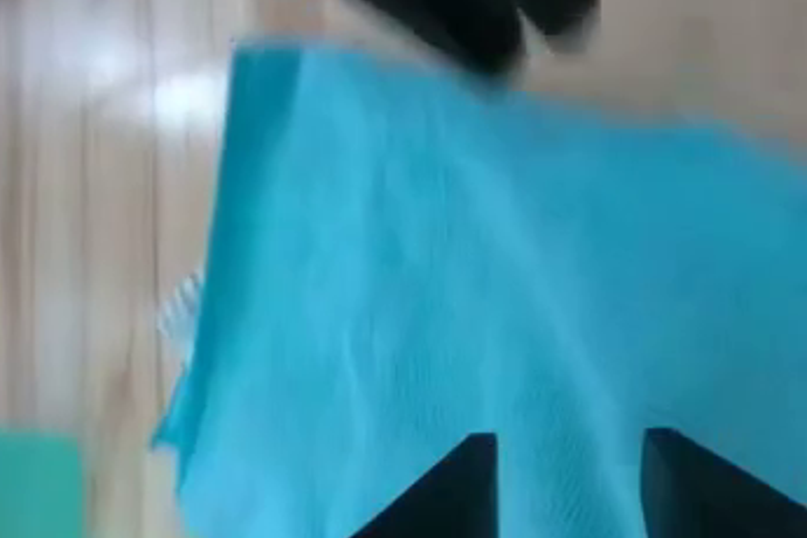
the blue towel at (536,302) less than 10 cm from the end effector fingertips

Yes

